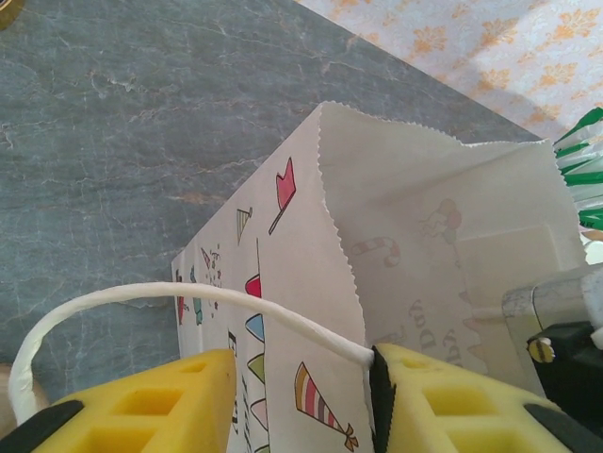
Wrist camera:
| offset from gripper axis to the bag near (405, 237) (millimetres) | right 61 / down 28 |
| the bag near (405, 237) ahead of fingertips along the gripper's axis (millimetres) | 125 |
